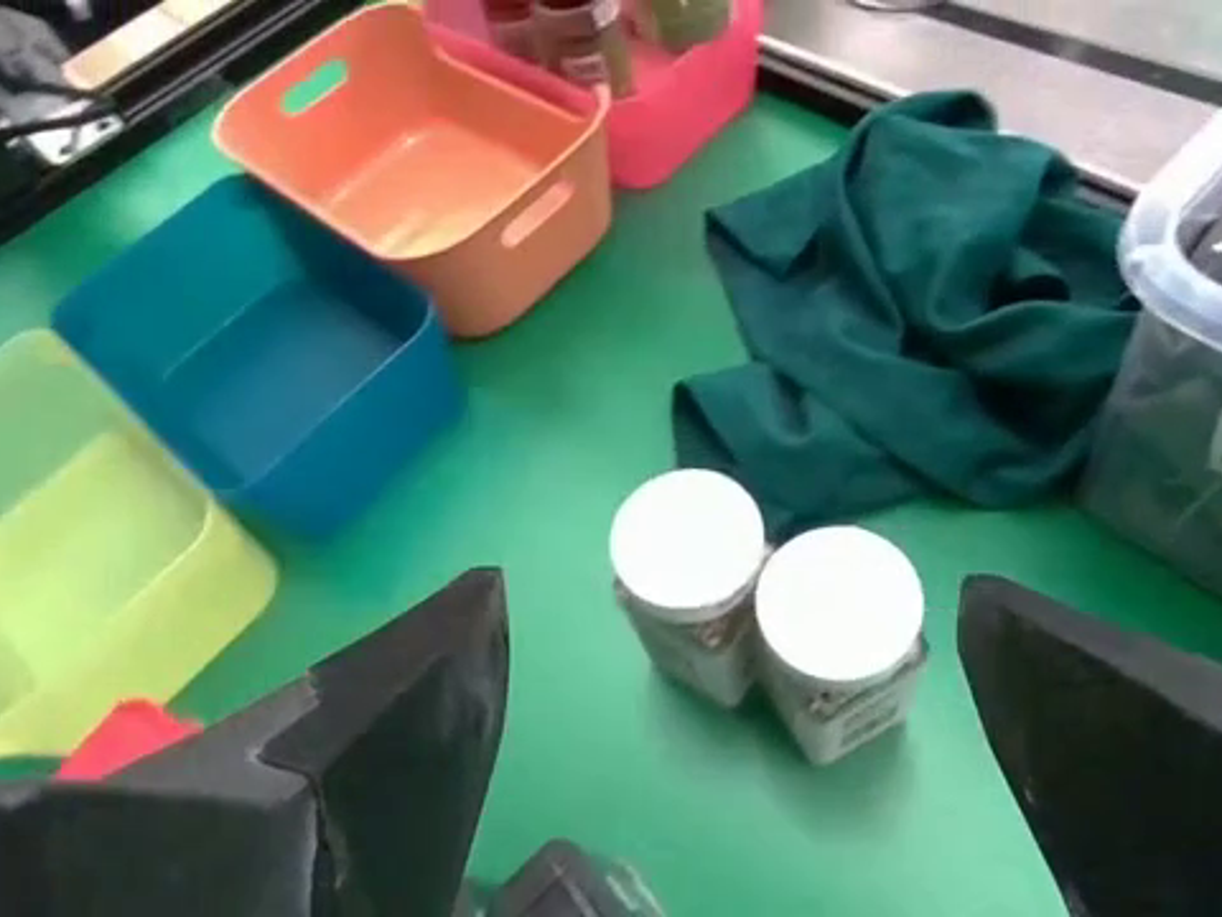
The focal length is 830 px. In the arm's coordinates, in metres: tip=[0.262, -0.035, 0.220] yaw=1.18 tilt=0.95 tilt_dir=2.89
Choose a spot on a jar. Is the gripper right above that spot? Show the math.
Jar: at (841, 589)
Spot straight below the gripper: (806, 854)
Error right in the picture ≈ 0.019 m
Error up in the picture ≈ 0.053 m
Picture right, in the arm's axes = (cos(yaw), sin(yaw)) = (cos(1.18), sin(1.18)) = (0.381, 0.925)
Picture up, in the arm's axes = (-sin(yaw), cos(yaw)) = (-0.925, 0.381)
Move = error right × picture right + error up × picture up = 0.019 × (0.381, 0.925) + 0.053 × (-0.925, 0.381) = (-0.042, 0.038) m
New position = tip + move = (0.262, -0.035) + (-0.042, 0.038) = (0.220, 0.003) m
Length of the move = √((-0.042)² + 0.038²) = 0.057 m
Lined up (within 0.02 m)? 0.057 ≥ 0.02, so no
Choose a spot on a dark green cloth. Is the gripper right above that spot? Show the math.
Dark green cloth: at (925, 289)
Spot straight below the gripper: (806, 854)
Error right in the picture ≈ 0.070 m
Error up in the picture ≈ 0.202 m
Picture right, in the arm's axes = (cos(yaw), sin(yaw)) = (cos(1.18), sin(1.18)) = (0.381, 0.925)
Picture up, in the arm's axes = (-sin(yaw), cos(yaw)) = (-0.925, 0.381)
Move = error right × picture right + error up × picture up = 0.070 × (0.381, 0.925) + 0.202 × (-0.925, 0.381) = (-0.160, 0.142) m
New position = tip + move = (0.262, -0.035) + (-0.160, 0.142) = (0.102, 0.107) m
Length of the move = √((-0.160)² + 0.142²) = 0.214 m
Lined up (within 0.02 m)? 0.214 ≥ 0.02, so no
